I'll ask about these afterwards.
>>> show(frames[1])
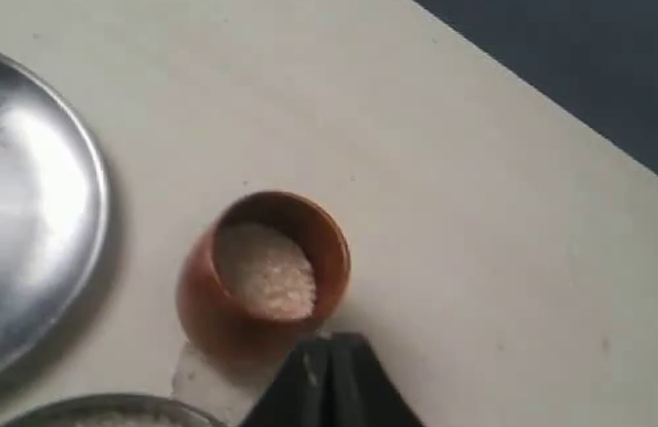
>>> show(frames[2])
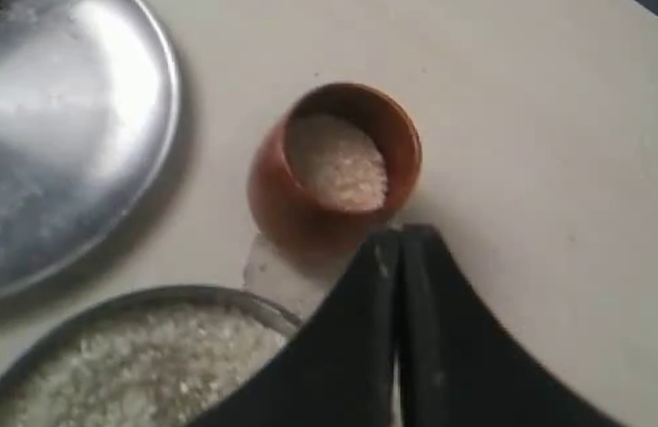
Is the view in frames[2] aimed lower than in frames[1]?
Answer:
Yes
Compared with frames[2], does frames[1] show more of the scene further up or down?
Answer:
Up
